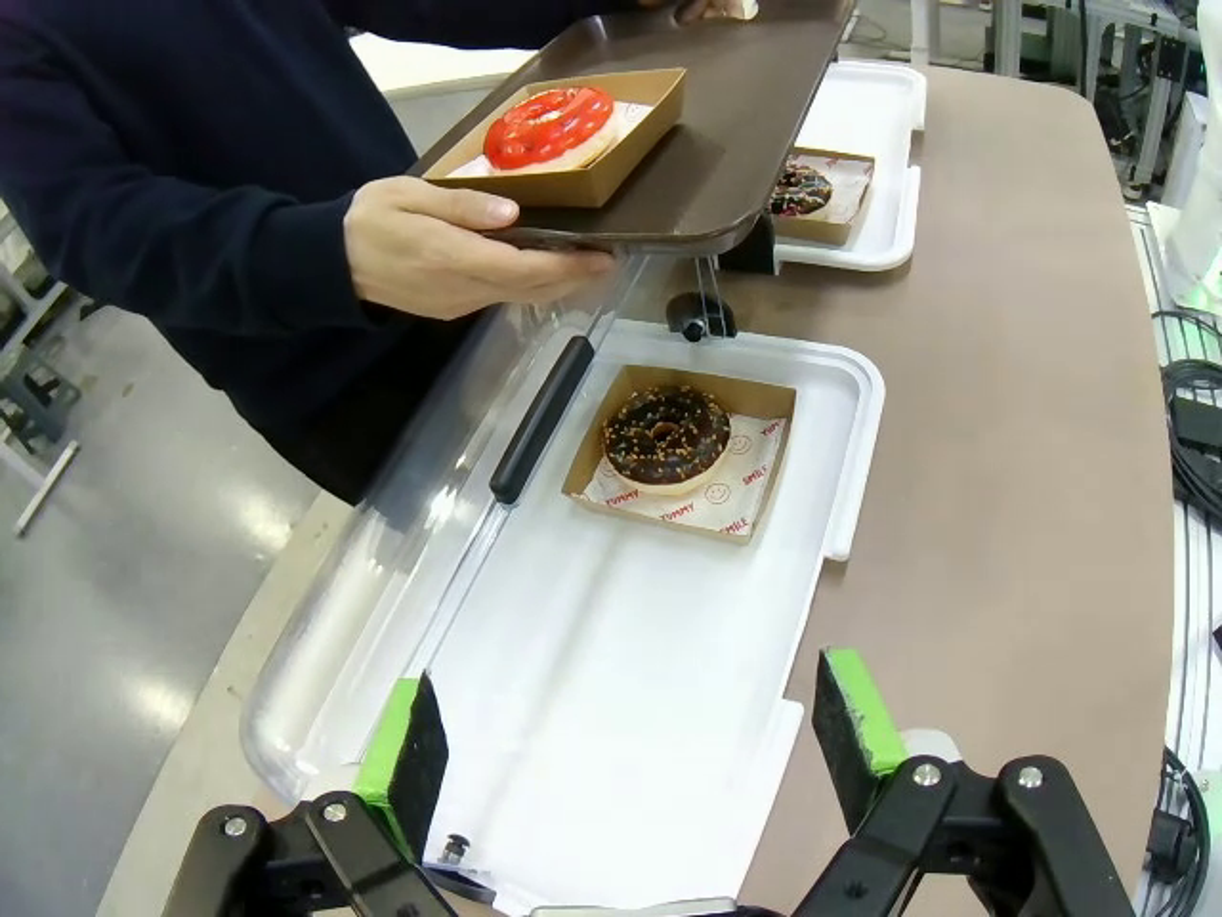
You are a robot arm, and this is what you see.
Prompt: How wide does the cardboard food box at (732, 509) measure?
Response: 14.6 cm.

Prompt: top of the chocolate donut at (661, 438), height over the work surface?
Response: 3.8 cm.

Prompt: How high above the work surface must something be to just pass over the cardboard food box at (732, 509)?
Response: 2.5 cm.

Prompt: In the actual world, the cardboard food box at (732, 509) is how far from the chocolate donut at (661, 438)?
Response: 7.2 cm.

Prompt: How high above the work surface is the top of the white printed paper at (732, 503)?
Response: 2.5 cm.

